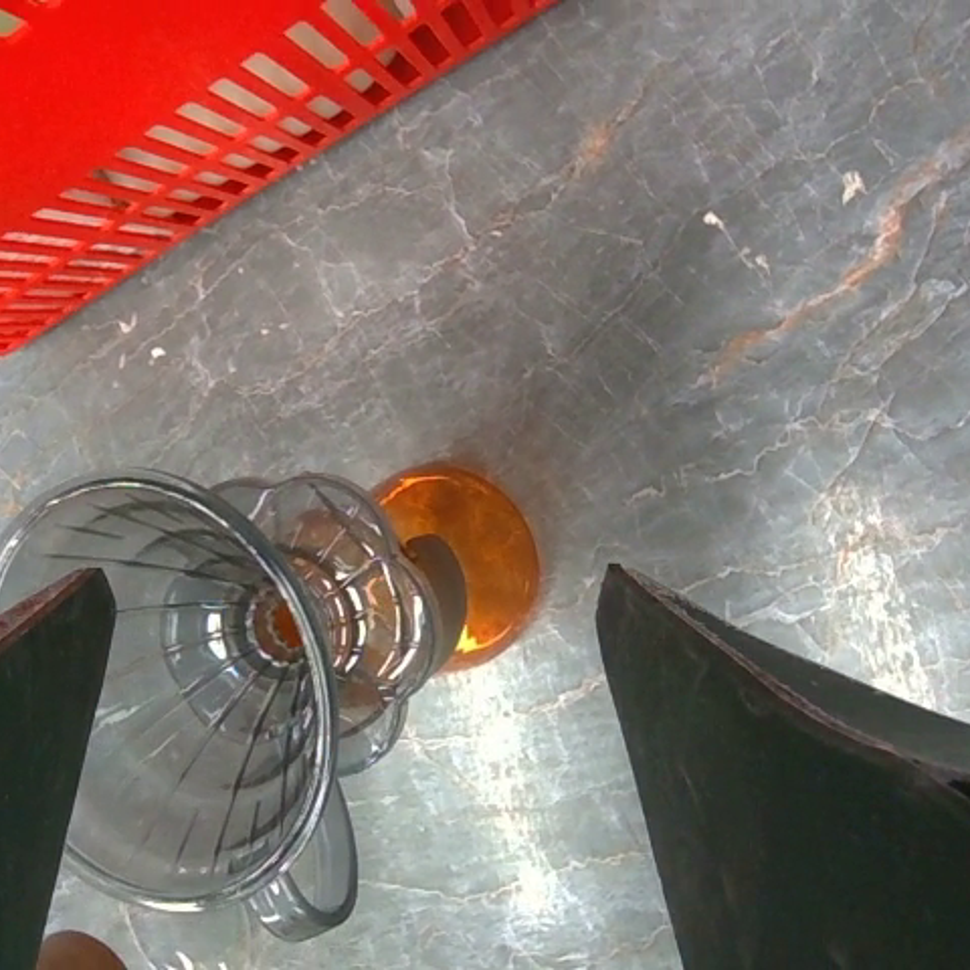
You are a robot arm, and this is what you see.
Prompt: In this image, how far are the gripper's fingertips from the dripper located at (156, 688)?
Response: About 126 mm straight-line.

